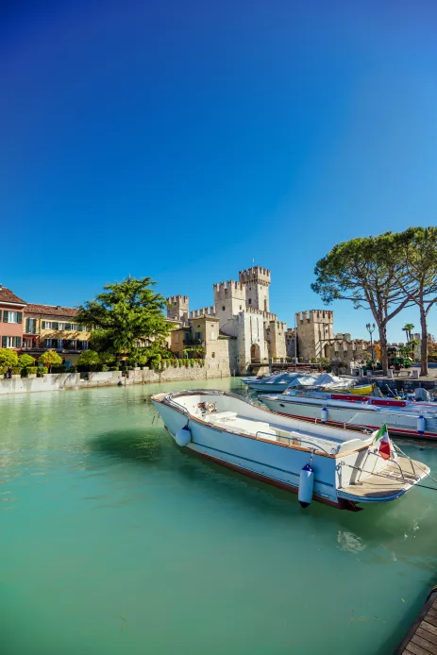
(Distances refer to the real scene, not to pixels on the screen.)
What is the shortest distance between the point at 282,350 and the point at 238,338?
11086mm

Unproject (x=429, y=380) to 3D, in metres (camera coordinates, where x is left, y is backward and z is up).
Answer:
(-12.63, -20.53, -3.19)

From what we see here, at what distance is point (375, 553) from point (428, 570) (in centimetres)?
71

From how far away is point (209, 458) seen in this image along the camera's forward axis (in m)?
9.14

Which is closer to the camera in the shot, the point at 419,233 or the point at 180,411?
the point at 180,411

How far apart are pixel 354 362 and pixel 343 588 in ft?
147

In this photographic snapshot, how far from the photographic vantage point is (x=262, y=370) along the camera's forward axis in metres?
57.0

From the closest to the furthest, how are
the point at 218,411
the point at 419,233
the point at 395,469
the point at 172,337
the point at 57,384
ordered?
the point at 395,469 → the point at 218,411 → the point at 419,233 → the point at 57,384 → the point at 172,337

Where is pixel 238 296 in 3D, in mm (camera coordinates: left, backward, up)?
(-3594, -62312, 5563)

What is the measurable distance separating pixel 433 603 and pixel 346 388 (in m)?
18.7

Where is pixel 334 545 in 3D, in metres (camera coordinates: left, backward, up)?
(-1.82, -5.38, -3.42)

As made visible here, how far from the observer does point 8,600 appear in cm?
429

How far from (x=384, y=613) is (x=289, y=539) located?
1.81 metres

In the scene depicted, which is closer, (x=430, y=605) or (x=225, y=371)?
(x=430, y=605)

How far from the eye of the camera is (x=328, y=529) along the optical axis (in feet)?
19.4

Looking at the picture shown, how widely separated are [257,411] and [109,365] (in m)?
30.5

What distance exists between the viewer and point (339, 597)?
13.8ft

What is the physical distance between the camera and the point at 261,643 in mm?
3584

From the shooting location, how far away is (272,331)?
62.9 metres

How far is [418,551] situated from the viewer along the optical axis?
517 centimetres

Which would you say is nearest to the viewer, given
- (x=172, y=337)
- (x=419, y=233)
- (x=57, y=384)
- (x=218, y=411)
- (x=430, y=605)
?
(x=430, y=605)

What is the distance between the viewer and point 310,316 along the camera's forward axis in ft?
208
